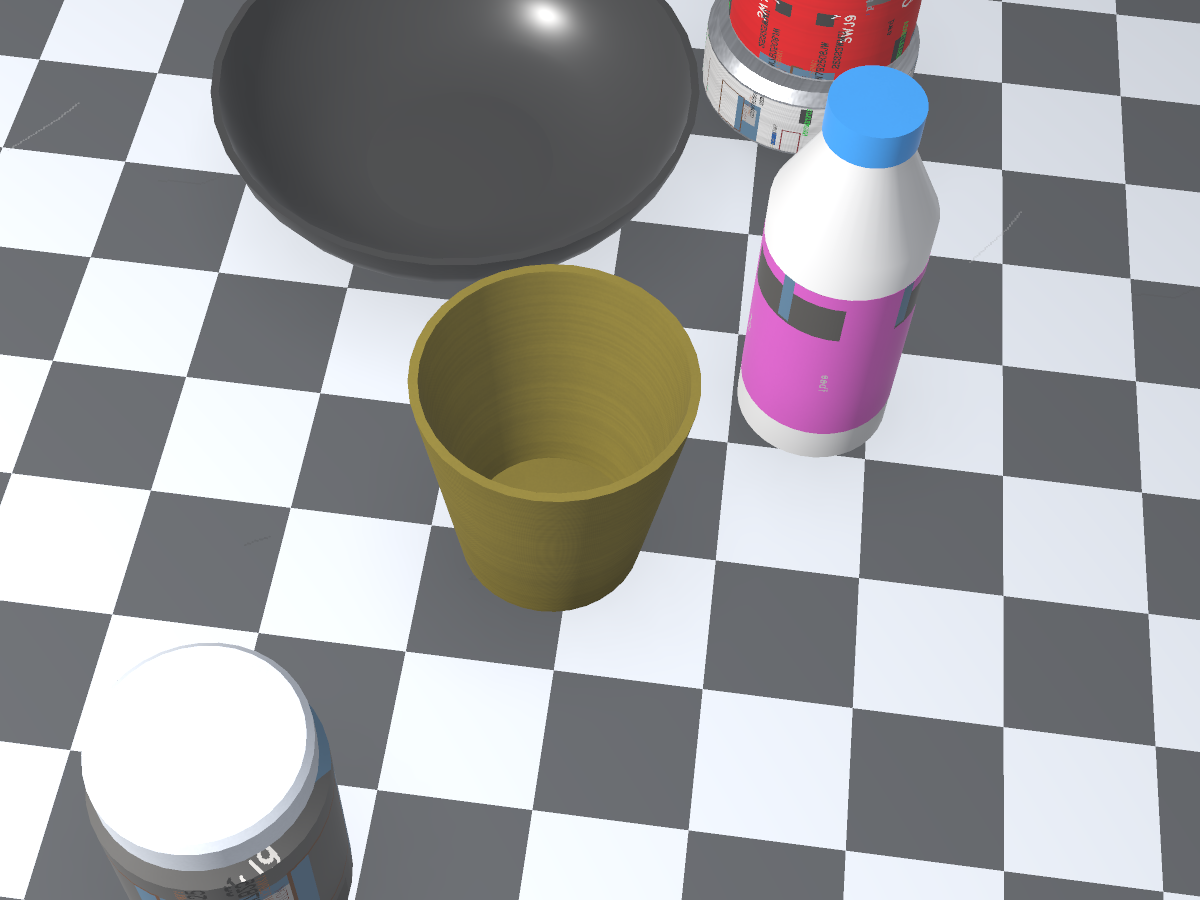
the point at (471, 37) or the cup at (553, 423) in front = the cup at (553, 423)
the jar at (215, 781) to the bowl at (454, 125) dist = 342 mm
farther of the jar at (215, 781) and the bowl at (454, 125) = the bowl
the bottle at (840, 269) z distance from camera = 562 mm
